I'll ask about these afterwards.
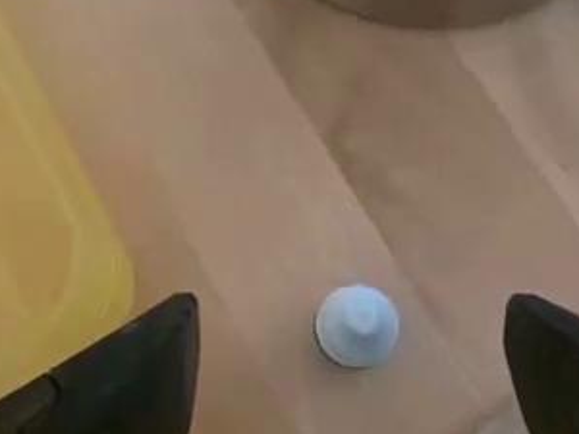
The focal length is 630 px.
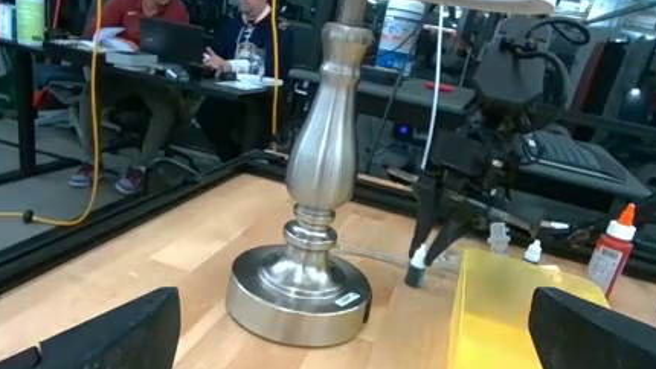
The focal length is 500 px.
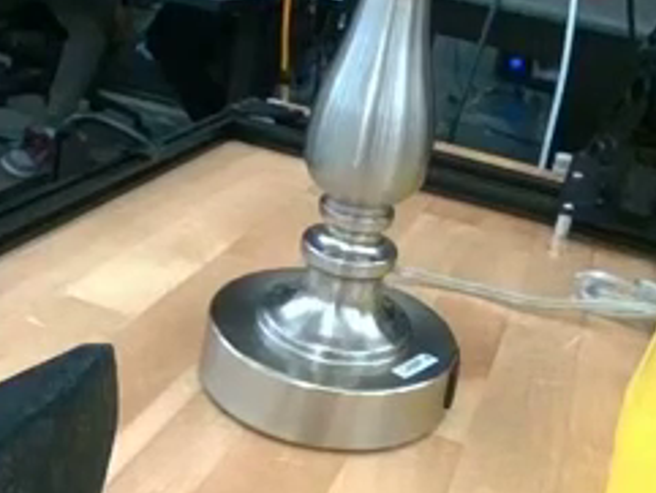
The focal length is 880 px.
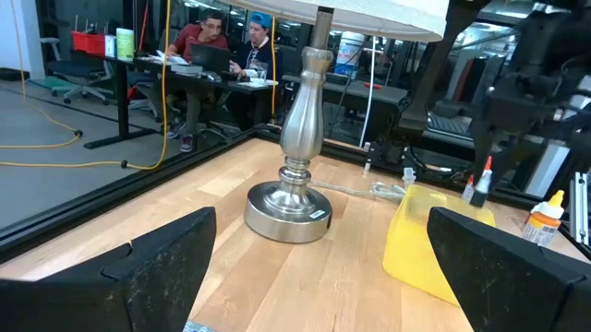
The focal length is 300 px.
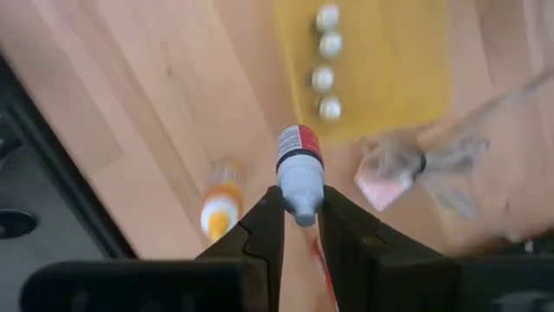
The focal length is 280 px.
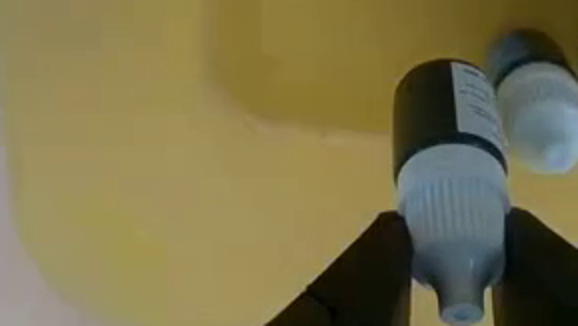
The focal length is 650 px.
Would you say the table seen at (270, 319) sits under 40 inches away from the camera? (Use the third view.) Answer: yes
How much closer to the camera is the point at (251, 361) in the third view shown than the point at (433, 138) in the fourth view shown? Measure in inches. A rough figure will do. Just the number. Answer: 23
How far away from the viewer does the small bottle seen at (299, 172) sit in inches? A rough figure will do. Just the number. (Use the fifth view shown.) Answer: 4
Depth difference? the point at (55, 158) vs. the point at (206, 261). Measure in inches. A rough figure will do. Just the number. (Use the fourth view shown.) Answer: 85
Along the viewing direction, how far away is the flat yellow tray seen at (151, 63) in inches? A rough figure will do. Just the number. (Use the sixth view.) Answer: 7
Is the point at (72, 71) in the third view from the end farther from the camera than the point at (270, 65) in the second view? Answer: yes
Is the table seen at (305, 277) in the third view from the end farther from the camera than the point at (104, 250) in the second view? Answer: no
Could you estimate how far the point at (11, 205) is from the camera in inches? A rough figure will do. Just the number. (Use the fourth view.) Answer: 65
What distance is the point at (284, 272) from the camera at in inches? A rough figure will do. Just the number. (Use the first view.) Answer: 7
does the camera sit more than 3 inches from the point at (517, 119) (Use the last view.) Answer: yes
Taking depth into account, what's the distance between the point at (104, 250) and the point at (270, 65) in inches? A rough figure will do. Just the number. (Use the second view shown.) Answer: 86
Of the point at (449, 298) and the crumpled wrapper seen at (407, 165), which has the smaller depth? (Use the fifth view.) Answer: point at (449, 298)
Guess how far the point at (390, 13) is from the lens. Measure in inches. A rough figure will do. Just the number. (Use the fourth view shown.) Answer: 10
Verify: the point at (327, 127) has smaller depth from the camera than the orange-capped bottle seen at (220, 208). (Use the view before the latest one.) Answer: no
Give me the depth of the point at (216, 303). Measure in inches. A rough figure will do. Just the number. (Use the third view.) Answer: 18
